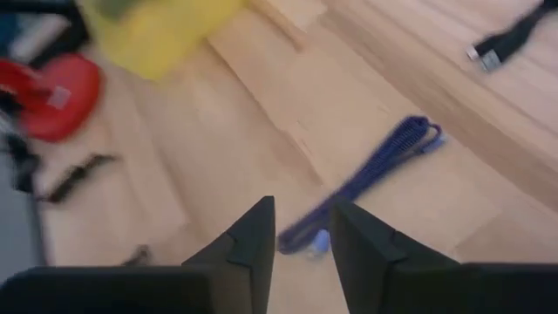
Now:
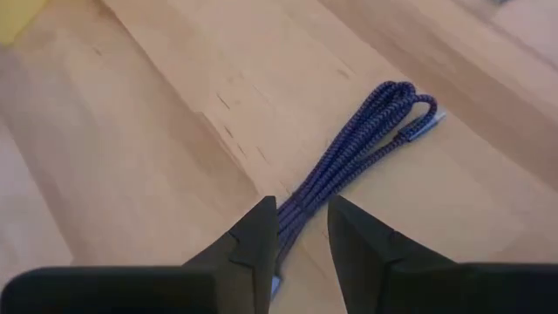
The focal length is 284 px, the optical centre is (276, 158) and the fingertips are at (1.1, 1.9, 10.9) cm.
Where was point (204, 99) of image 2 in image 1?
[288, 123]
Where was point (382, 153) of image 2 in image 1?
[405, 159]
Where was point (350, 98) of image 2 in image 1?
[386, 125]
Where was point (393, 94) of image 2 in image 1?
[414, 123]
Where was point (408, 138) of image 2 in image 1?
[423, 150]
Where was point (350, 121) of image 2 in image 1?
[385, 138]
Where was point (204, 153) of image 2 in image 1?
[286, 155]
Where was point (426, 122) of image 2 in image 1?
[435, 141]
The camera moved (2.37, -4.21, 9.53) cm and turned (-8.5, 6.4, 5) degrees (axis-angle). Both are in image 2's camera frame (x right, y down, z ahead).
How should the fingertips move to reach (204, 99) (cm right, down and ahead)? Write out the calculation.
Match in image 1: (288, 123)
Lens distortion: small
Without the rotation = (288, 123) rotated by (8.5, -6.4, -5) degrees = (251, 79)
Disparity in x = 251 - 204 = 47 px
Pixels from centre = 251 - 276 = -25 px
Depth = (focal length * move right - pixels from centre * move ahead) / disparity = (284 * 2.37 - (-25) * 9.53) / 47 = (673.08 - (-238.25)) / 47 = 911.33 / 47 = 19.4 cm
Right of the camera = (x - centre x) * depth / focal length = (204 - 276) * 19.4 / 284 = -4.9 cm
Down from the camera = (y - centre y) * depth / focal length = (99 - 158) * 19.4 / 284 = -4.0 cm
Offset = (right, down, depth) - fingertips = (-4.9, -4.0, 19.4) - (1.1, 1.9, 10.9) = (-6.0, -5.9, 8.5) cm
Would closing now pinch that exact spot? no
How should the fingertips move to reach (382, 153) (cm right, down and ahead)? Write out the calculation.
Match in image 1: (405, 159)
Lens distortion: small
Without the rotation = (405, 159) rotated by (8.5, -6.4, -5) degrees = (368, 108)
Disparity in y = 108 - 153 = -45 px
Pixels from centre = 108 - 158 = -50 px
Depth = (focal length * move down - pixels from centre * move ahead) / disparity = (284 * (-4.21) - (-50) * 9.53) / (-45) = (-1195.64 - (-476.5)) / (-45) = -719.14 / (-45) = 16.0 cm
Right of the camera = (x - centre x) * depth / focal length = (382 - 276) * 16.0 / 284 = 6.0 cm
Down from the camera = (y - centre y) * depth / focal length = (153 - 158) * 16.0 / 284 = -0.3 cm
Offset = (right, down, depth) - fingertips = (6.0, -0.3, 16.0) - (1.1, 1.9, 10.9) = (4.9, -2.2, 5.1) cm
Would closing now pinch that exact spot? no
